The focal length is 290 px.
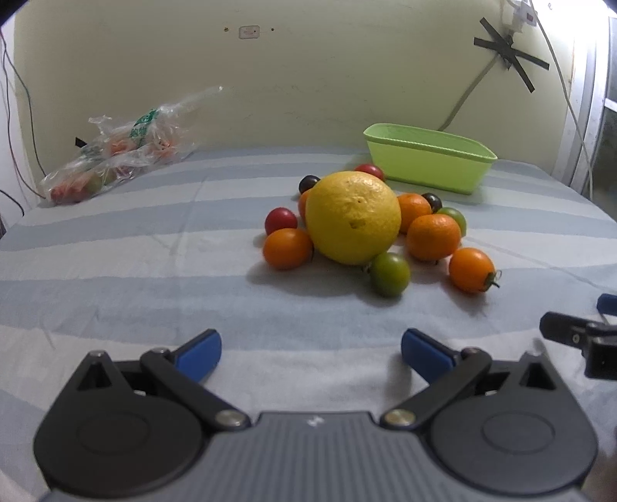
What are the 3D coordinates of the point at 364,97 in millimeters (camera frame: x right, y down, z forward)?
(89, -297, 441)

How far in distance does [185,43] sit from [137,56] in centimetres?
9.7

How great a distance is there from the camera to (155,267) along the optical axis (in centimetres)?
20.1

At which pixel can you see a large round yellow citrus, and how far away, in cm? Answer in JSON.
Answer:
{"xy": [353, 217], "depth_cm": 17.1}

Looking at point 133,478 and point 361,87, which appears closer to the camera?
point 133,478

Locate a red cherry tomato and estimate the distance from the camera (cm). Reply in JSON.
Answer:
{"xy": [281, 219], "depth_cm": 21.7}

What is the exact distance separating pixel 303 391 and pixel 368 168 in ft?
0.608

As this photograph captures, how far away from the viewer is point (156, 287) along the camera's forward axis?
0.184m

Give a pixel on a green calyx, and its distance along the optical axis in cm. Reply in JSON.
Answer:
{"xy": [491, 280], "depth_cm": 16.2}

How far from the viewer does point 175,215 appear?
265mm

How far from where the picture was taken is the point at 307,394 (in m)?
0.130

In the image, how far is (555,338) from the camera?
0.127m

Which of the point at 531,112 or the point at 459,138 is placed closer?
the point at 459,138

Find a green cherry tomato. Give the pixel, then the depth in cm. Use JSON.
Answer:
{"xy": [390, 274], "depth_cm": 17.0}

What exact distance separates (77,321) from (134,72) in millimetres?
459

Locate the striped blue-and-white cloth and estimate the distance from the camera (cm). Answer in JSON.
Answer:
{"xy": [154, 270], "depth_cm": 19.8}

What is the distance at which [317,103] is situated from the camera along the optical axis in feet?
1.453

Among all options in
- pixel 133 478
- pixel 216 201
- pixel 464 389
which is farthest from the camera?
pixel 216 201

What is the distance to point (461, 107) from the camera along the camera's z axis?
45.2cm

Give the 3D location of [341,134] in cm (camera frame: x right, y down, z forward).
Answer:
(5.0, -23.8, 48.3)

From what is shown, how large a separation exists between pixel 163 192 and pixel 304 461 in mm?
352

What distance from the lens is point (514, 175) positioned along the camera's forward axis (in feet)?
1.373

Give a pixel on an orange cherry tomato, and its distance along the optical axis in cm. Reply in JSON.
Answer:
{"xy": [287, 248], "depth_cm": 18.6}
